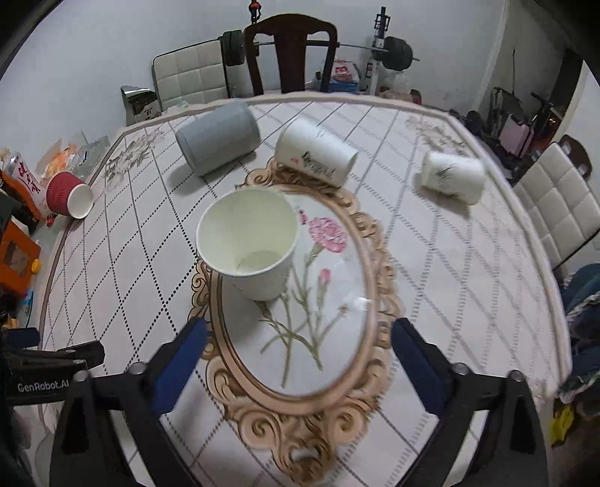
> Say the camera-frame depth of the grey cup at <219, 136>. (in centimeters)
25.6 cm
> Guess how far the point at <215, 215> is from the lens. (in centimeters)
16.9 cm
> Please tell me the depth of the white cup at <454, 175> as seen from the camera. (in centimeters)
24.9 cm
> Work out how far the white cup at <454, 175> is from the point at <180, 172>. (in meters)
0.399 m
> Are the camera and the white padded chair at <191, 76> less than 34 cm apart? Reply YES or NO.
NO
